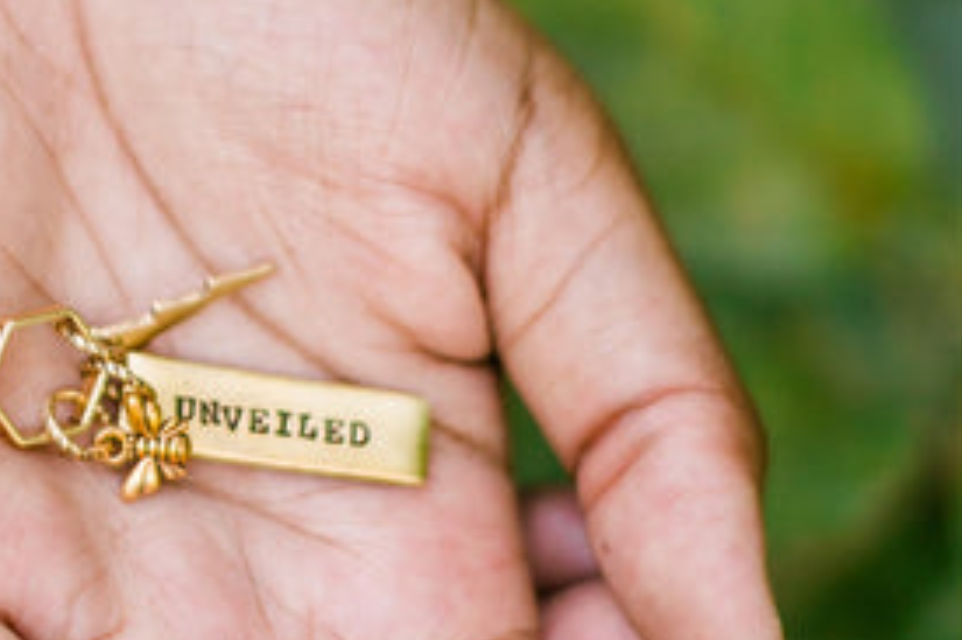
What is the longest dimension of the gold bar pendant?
0.033 metres
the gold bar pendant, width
0.010 metres
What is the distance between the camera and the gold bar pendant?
0.346 metres
